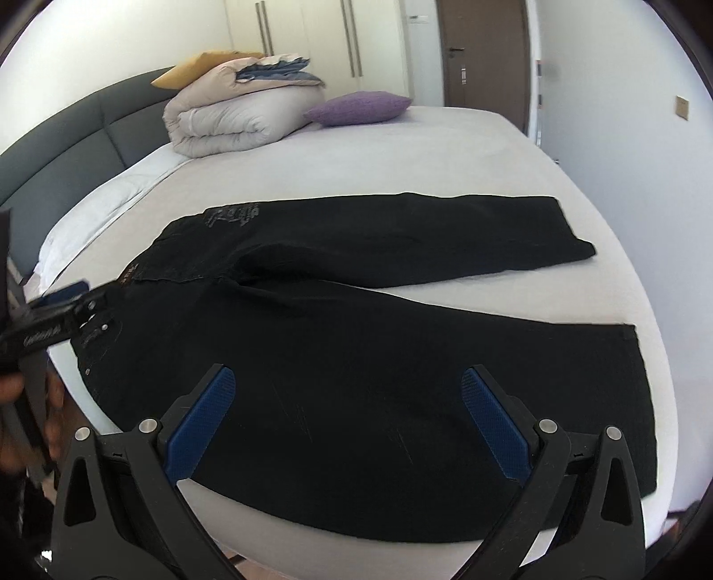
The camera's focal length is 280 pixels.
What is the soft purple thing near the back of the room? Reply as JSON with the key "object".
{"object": "pillow"}
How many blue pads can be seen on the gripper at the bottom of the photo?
Two
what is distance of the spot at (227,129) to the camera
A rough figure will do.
About 95 cm.
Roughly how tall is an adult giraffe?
An adult giraffe is usually about 4.5 to 5.5 metres tall.
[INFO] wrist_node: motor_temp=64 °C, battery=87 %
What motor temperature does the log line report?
64 °C
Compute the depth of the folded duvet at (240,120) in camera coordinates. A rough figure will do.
About 91 cm.
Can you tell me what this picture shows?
A gripper faces a bed where a pair of black trousers is spread out, with folded bedding and pillows further back and a door and cupboards behind.
